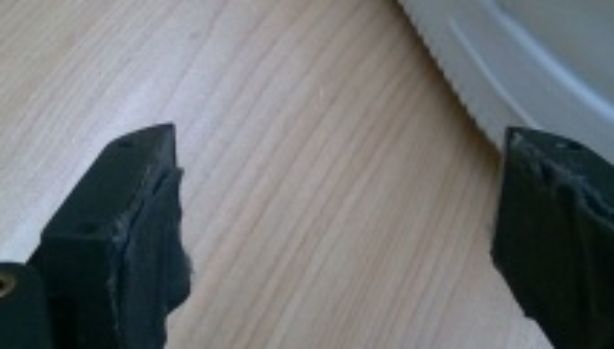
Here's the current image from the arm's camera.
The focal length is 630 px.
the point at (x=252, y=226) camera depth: 191 mm
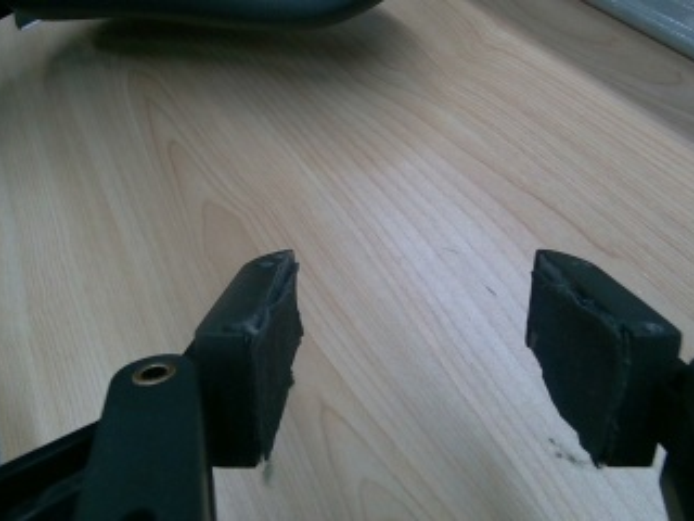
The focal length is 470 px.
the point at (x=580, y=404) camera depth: 80 mm
